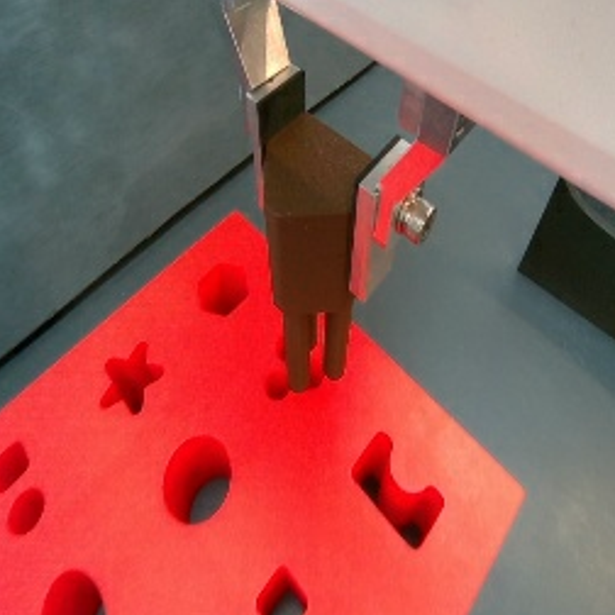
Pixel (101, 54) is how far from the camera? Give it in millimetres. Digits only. 315
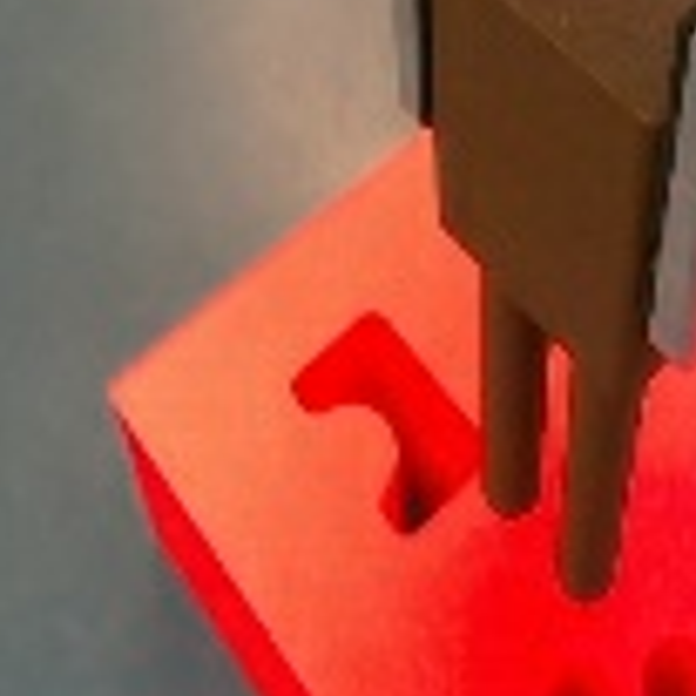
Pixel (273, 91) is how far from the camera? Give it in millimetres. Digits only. 362
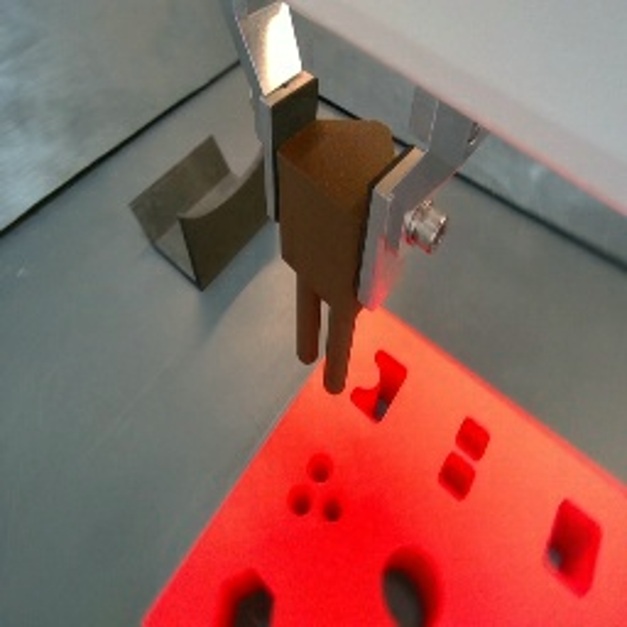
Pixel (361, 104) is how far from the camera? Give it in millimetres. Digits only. 519
